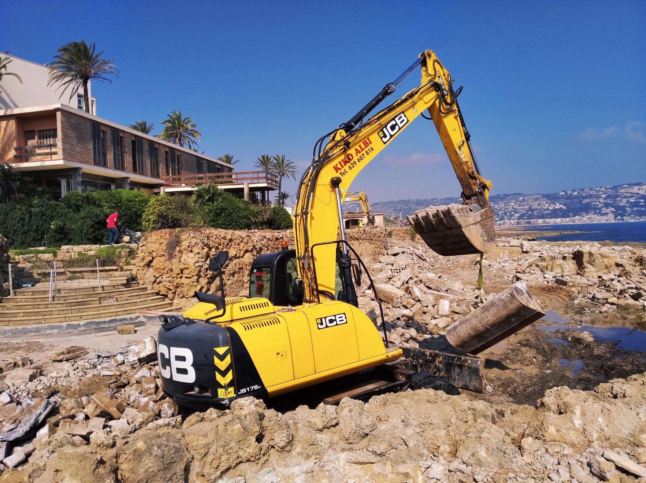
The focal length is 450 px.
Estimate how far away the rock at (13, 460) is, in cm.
490.6
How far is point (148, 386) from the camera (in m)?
7.234
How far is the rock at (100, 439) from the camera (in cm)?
408.2
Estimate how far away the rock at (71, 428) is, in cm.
530.5
